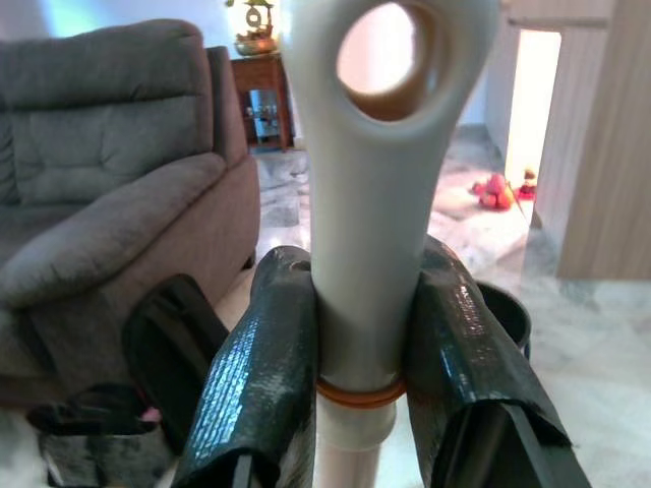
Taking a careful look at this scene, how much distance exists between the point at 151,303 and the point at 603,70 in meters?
1.254

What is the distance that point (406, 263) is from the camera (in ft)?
0.236

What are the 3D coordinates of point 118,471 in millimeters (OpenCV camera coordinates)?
(-439, 481, 860)

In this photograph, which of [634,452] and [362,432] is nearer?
[362,432]

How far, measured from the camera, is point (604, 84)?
1.097m

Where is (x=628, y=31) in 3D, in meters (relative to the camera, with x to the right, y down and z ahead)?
(0.732, -0.513, 1.014)

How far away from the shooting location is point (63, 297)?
82.8 centimetres

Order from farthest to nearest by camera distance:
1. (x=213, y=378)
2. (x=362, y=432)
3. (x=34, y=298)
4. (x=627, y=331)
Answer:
(x=627, y=331) > (x=34, y=298) > (x=362, y=432) > (x=213, y=378)

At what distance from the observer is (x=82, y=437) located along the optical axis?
842 millimetres

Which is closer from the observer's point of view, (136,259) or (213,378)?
(213,378)

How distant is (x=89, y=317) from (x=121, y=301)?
0.075 meters

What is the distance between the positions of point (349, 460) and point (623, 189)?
4.677ft

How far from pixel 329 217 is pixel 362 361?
32 mm

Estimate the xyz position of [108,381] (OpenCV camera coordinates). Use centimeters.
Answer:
(-48.5, 31.0, 90.8)

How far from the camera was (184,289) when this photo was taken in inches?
38.10

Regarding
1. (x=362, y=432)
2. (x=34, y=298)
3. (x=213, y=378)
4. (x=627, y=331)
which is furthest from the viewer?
(x=627, y=331)

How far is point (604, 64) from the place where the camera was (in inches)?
41.98

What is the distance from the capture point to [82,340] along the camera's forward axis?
87.3cm

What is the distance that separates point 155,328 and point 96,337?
120mm

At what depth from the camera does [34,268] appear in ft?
2.628

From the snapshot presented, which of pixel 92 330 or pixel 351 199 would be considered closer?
pixel 351 199

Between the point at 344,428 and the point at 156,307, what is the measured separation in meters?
0.887

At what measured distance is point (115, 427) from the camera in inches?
34.10
